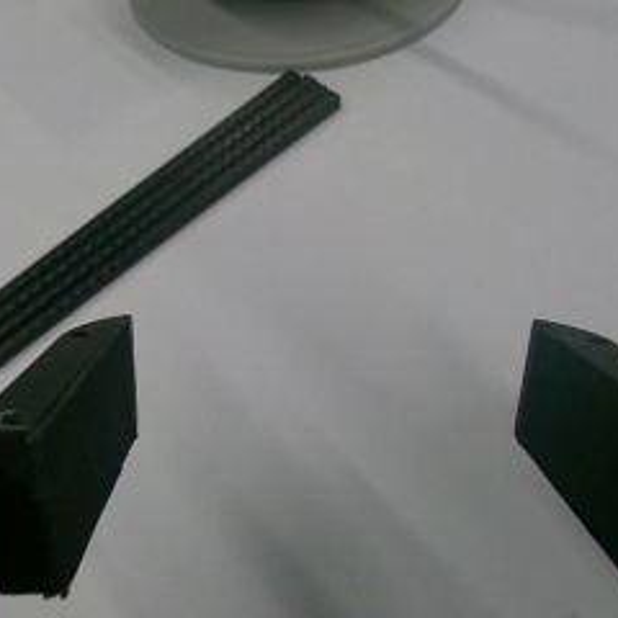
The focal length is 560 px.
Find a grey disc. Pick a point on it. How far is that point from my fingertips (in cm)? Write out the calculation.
Where the fingertips would meet: at (316, 341), depth: about 11.2 cm
Grey disc: at (294, 34), depth: about 23.1 cm
Forward = object depth - fingertip depth = 23.1 - 11.2 = 11.9 cm
Right of the fingertips: about 0.1 cm
Down from the fingertips: about -12.0 cm
Straight-line distance = sqrt(forward^2 + right^2 + down^2) = sqrt(11.9^2 + 0.1^2 + (-12.0)^2) = 16.9 cm
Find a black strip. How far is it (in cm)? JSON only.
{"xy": [63, 274], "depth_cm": 17.6}
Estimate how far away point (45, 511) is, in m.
0.066
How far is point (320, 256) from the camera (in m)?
0.176
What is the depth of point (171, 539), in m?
0.136
